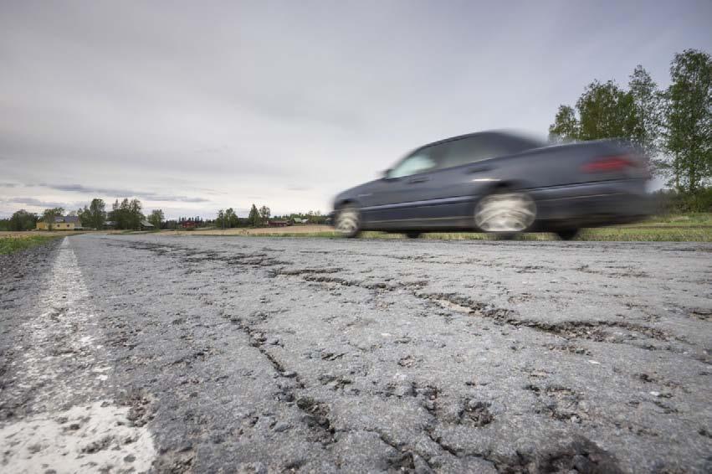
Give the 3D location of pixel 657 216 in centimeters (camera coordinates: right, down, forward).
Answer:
(382, -26, 438)

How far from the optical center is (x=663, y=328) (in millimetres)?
1178

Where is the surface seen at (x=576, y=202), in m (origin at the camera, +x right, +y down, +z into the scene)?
(2.68, -0.42, 4.20)

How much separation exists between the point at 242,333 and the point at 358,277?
1119mm

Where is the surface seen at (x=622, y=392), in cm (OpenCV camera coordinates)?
(60, 35, 78)

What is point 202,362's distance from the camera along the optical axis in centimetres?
101

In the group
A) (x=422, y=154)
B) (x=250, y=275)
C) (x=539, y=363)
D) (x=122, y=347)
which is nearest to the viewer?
(x=539, y=363)

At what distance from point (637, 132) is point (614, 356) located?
1166 inches

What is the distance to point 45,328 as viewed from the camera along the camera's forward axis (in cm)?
137

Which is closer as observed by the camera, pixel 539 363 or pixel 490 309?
pixel 539 363

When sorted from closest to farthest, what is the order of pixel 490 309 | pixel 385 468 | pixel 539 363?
pixel 385 468 < pixel 539 363 < pixel 490 309

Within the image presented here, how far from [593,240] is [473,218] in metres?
1.58

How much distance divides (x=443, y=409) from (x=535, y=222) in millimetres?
4602

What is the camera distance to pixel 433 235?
7.82m

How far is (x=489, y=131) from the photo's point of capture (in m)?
5.14

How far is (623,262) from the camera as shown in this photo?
259 cm

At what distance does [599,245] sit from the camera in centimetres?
380

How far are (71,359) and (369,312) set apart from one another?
1.01m

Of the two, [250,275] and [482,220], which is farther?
[482,220]

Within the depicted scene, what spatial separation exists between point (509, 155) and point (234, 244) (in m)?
4.58

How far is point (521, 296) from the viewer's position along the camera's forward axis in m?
1.65

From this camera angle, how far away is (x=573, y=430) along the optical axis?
0.66 meters

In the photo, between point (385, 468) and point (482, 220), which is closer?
point (385, 468)
